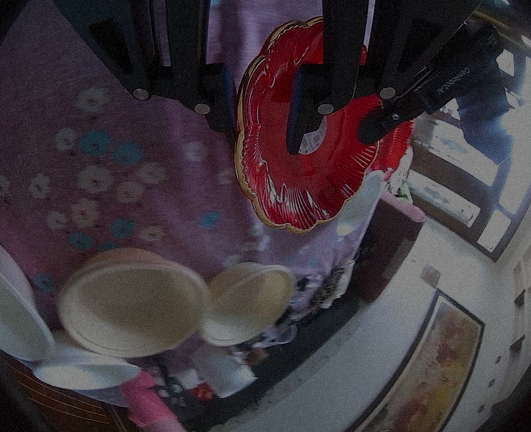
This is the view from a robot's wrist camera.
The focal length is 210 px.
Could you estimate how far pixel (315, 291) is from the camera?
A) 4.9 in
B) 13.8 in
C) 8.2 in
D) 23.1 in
D)
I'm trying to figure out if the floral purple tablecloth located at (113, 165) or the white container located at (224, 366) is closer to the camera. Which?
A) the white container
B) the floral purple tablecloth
B)
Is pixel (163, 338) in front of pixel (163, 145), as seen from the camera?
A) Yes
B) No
B)
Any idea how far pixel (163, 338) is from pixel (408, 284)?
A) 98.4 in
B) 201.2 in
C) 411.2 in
A)
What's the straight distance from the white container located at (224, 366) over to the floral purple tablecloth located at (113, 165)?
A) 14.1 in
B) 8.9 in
A)
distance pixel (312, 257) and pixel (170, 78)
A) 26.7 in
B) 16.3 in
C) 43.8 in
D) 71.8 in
B)
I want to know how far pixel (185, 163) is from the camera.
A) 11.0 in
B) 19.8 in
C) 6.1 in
C)
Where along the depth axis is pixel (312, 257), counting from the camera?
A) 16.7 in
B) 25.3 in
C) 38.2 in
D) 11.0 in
A)
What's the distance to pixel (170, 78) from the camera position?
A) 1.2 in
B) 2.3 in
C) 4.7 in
B)
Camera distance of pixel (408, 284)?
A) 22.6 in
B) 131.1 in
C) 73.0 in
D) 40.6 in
C)
